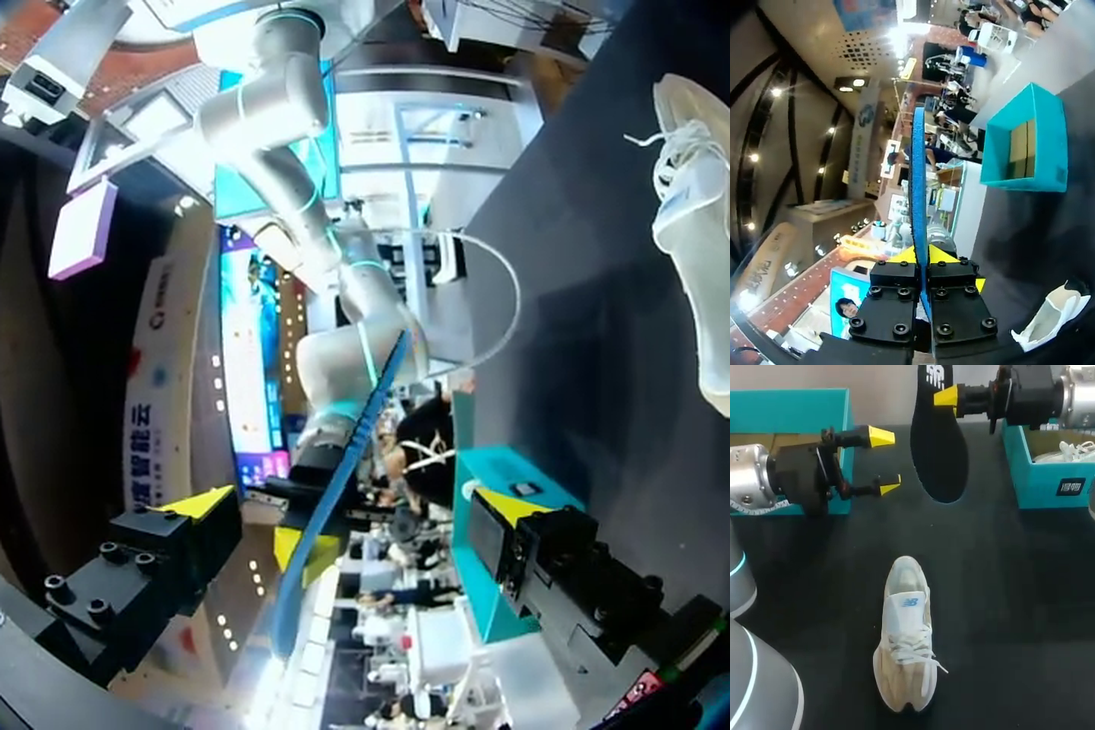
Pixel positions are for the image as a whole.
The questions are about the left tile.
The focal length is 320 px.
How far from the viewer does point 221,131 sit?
1.030 ft

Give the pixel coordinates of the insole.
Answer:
(339, 477)

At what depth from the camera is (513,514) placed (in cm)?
7.8

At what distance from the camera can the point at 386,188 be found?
12.746 feet

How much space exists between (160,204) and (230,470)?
5424 millimetres

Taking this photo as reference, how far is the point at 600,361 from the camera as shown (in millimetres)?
372

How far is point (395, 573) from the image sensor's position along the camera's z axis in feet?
16.233

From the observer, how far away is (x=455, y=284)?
3.498 metres

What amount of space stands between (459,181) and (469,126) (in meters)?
0.668

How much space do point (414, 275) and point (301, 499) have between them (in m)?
2.228

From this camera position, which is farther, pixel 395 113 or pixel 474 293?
pixel 395 113

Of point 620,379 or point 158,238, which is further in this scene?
point 158,238

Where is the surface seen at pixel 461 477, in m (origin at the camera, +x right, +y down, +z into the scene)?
(0.238, 0.272, 0.730)

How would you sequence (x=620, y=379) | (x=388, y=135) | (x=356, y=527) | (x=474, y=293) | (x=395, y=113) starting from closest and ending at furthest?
1. (x=356, y=527)
2. (x=620, y=379)
3. (x=474, y=293)
4. (x=395, y=113)
5. (x=388, y=135)

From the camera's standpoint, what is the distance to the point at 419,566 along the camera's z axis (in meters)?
4.235

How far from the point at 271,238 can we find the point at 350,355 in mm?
4627

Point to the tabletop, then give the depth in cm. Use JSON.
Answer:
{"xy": [600, 350], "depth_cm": 37.1}

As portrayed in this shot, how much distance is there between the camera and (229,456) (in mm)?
6256

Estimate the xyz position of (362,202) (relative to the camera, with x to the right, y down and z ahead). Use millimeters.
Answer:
(-12, -1521, 2755)
